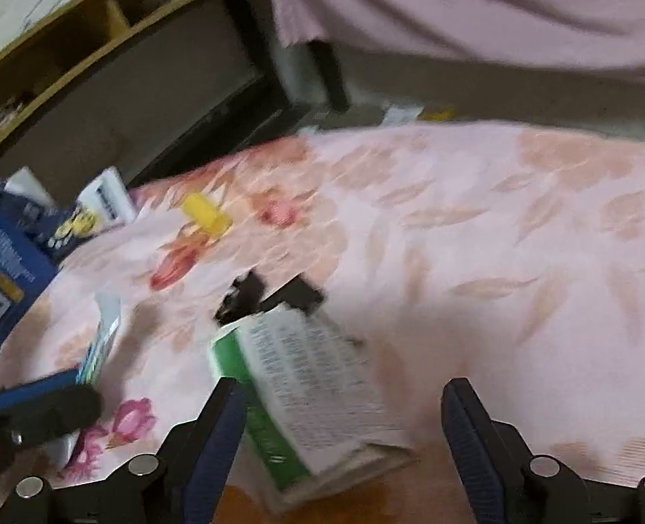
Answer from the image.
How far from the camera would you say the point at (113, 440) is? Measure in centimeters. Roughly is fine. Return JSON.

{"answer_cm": 14}

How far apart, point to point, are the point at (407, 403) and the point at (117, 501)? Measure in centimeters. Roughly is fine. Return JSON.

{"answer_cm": 9}

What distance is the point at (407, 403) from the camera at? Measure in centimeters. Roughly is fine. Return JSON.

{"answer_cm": 13}

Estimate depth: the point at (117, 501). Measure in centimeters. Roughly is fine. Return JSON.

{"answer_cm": 6}

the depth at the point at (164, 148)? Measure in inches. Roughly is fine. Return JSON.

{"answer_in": 47}

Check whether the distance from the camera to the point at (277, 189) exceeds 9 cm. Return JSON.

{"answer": true}

